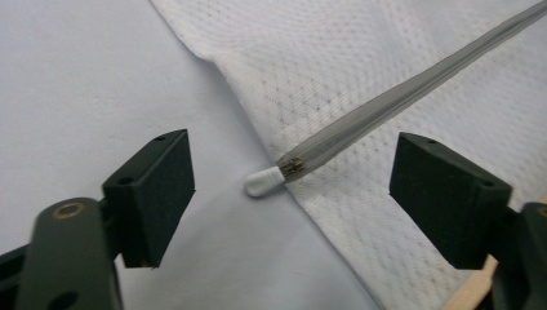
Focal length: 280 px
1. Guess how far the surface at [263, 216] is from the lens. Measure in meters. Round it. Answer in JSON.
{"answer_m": 0.14}
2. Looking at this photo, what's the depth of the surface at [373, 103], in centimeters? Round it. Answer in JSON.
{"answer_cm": 17}
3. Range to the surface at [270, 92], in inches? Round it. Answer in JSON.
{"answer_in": 6}
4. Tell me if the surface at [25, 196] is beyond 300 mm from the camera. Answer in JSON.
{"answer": false}
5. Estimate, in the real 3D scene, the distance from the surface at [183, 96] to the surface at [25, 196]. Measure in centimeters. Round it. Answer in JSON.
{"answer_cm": 9}
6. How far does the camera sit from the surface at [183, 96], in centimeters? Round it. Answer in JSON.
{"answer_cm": 16}
